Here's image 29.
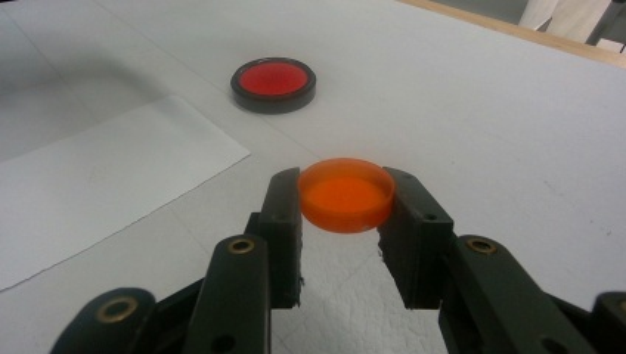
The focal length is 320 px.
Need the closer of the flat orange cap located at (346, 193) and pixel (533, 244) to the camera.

flat orange cap located at (346, 193)

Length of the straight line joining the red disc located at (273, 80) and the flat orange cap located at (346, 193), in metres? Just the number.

0.198

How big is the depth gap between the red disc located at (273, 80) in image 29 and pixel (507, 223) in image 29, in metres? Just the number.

0.082

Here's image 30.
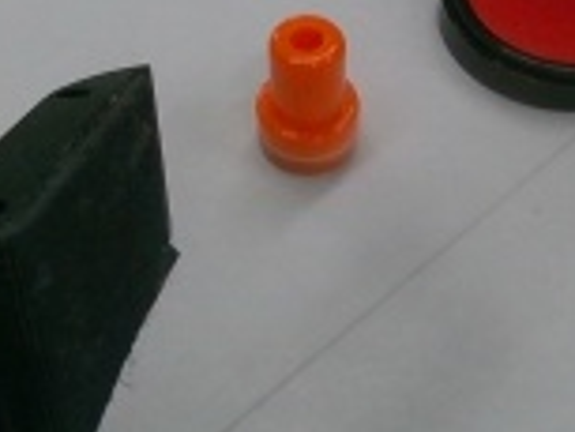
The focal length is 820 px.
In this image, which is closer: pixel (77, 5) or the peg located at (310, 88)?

peg located at (310, 88)

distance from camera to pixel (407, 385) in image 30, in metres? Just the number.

0.178

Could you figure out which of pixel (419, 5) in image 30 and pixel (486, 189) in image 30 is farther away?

pixel (419, 5) in image 30

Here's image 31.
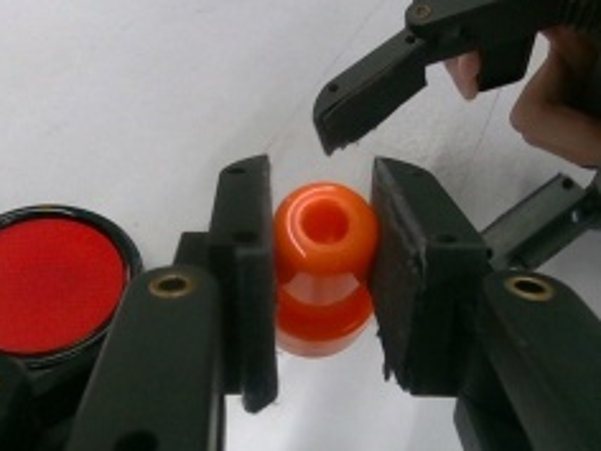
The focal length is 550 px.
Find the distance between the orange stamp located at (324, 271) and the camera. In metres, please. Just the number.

0.104

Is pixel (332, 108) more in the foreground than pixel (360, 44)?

Yes.

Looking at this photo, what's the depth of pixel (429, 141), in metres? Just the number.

0.293

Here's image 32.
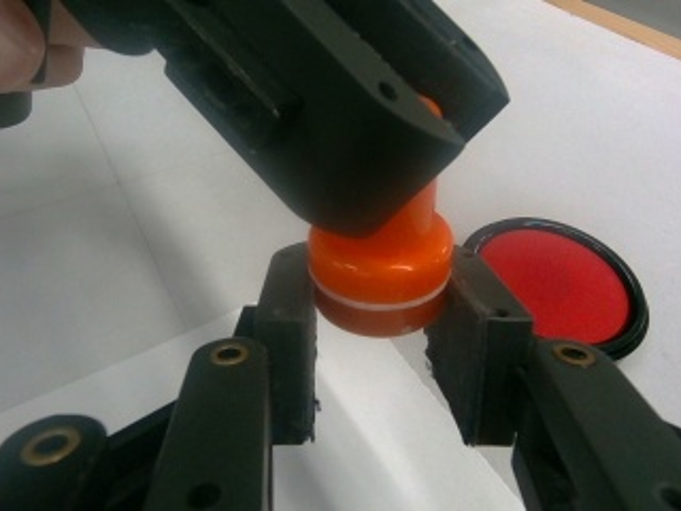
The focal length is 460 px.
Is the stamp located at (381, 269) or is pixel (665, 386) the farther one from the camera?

pixel (665, 386)

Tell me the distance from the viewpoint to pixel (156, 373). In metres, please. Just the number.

0.154

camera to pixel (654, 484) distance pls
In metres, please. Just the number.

0.046

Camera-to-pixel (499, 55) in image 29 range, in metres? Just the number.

0.317

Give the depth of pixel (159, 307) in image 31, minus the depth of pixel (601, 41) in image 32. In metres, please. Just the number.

-0.281

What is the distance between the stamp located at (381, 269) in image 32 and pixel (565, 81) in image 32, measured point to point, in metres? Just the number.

0.298

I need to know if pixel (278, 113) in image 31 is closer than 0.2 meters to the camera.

No.

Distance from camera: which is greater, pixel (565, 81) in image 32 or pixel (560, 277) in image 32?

pixel (565, 81) in image 32

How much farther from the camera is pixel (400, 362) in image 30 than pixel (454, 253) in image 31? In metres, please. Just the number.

0.097

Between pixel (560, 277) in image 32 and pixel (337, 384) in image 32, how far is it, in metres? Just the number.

0.094

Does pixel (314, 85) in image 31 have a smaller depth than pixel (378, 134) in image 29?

No.

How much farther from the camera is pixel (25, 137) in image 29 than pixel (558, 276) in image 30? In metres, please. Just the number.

0.033

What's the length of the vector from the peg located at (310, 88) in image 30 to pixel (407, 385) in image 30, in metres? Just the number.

0.071

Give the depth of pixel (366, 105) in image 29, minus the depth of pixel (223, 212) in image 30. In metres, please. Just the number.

0.053

